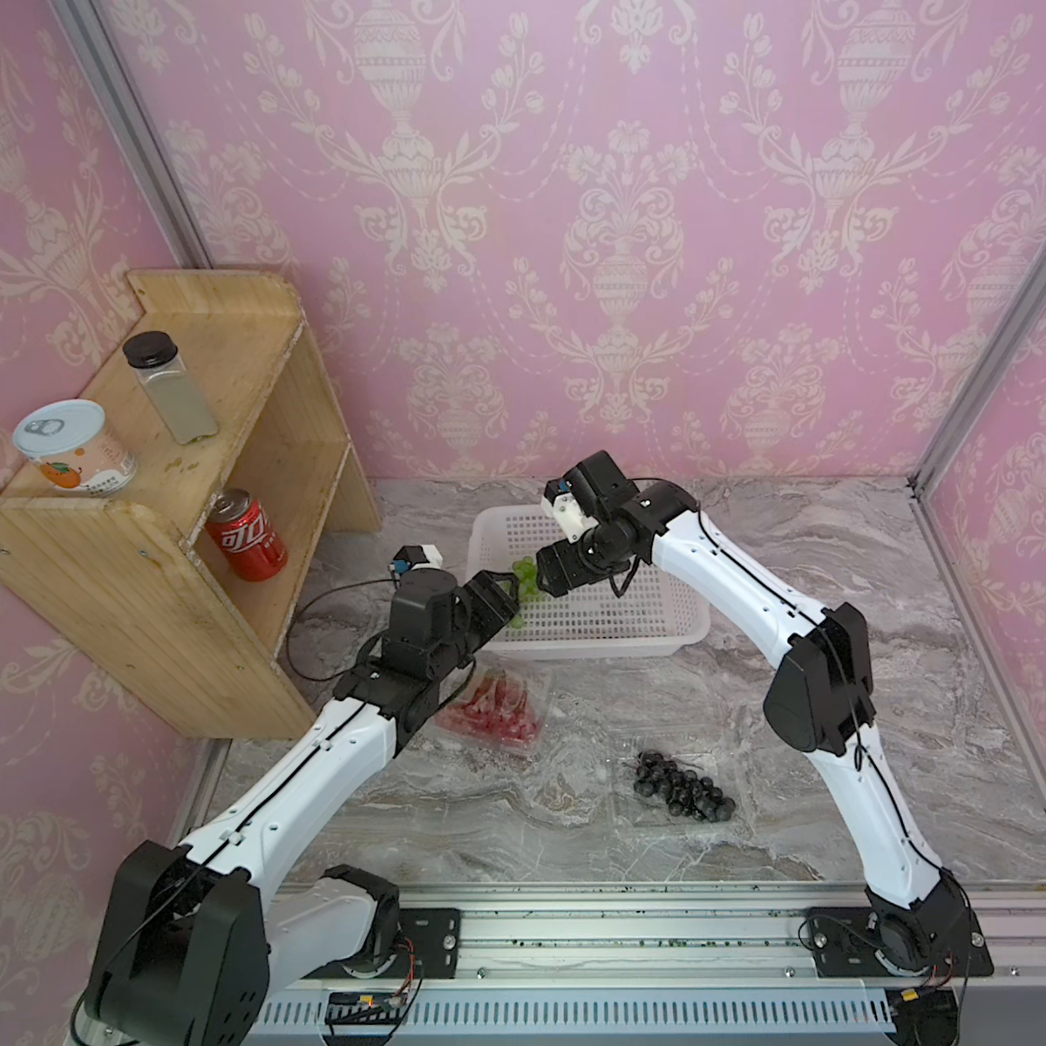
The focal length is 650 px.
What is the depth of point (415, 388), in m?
1.10
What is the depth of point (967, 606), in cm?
110.7
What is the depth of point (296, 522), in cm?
88.8
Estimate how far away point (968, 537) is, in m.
1.14
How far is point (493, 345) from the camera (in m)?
1.04
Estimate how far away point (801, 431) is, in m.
1.18
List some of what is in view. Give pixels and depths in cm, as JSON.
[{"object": "black grape bunch", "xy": [685, 793], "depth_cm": 83.3}, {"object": "red cola can", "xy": [253, 549], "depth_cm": 77.2}]
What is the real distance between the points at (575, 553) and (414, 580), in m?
0.24
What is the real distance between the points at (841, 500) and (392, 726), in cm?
94.0
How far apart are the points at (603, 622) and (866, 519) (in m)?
0.53
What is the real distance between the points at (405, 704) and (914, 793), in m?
0.69
